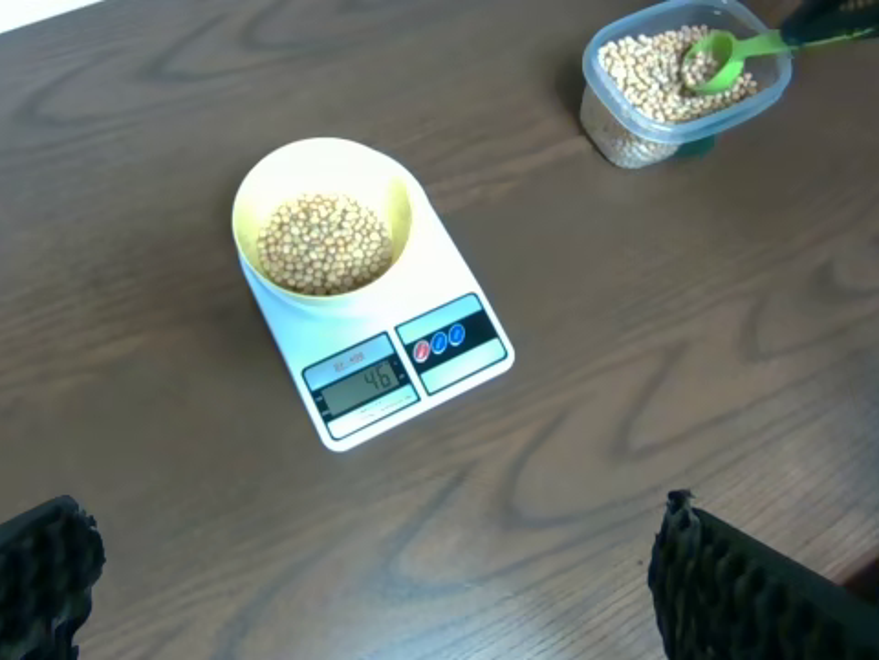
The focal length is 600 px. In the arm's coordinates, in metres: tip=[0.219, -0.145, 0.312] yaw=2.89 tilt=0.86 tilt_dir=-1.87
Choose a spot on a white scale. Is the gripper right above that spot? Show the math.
White scale: pixel (460, 340)
Going straight down, the gripper lands at: (353, 570)
Gap right in the image ≈ 0.073 m
Gap up in the image ≈ 0.155 m
Image right, in the arm's axes = (cos(yaw), sin(yaw)) = (cos(2.89), sin(2.89)) = (-0.969, 0.249)
Image up, in the arm's axes = (-sin(yaw), cos(yaw)) = (-0.249, -0.969)
Move = gap right · image right + gap up · image up = 0.073 · (-0.969, 0.249) + 0.155 · (-0.249, -0.969) = (-0.109, -0.132) m
New position = tip + move = (0.219, -0.145) + (-0.109, -0.132) = (0.110, -0.277) m
Length of the move = √((-0.109)² + (-0.132)²) = 0.171 m
Lined up (within 0.02 m)? 0.171 ≥ 0.02, so no
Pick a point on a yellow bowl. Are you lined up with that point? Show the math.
Yellow bowl: pixel (271, 184)
Going straight down, the gripper lands at: (353, 570)
Gap right in the image ≈ -0.063 m
Gap up in the image ≈ 0.247 m
Image right, in the arm's axes = (cos(yaw), sin(yaw)) = (cos(2.89), sin(2.89)) = (-0.969, 0.249)
Image up, in the arm's axes = (-sin(yaw), cos(yaw)) = (-0.249, -0.969)
Move = gap right · image right + gap up · image up = -0.063 · (-0.969, 0.249) + 0.247 · (-0.249, -0.969) = (0.000, -0.255) m
New position = tip + move = (0.219, -0.145) + (0.000, -0.255) = (0.219, -0.400) m
Length of the move = √(0.000² + (-0.255)²) = 0.255 m
Lined up (within 0.02 m)? 0.255 ≥ 0.02, so no
